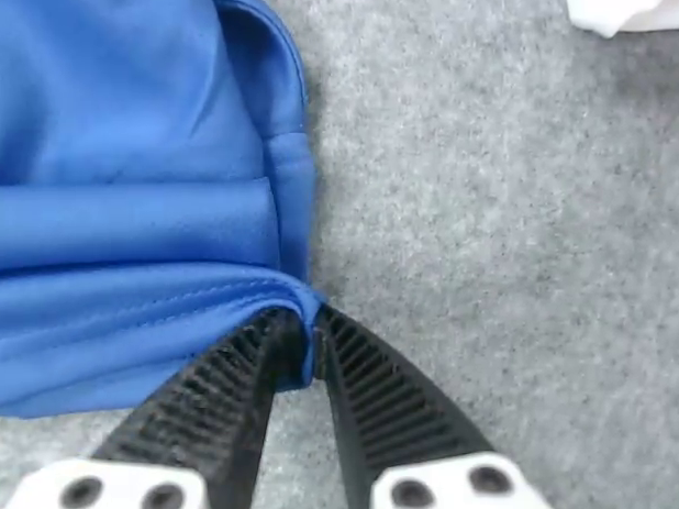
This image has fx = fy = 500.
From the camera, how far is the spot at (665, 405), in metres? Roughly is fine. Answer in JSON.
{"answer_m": 0.14}

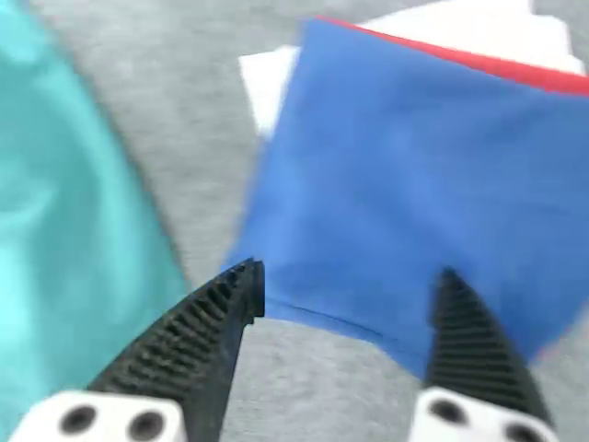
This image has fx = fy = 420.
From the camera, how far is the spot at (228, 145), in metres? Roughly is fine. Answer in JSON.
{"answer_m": 0.25}

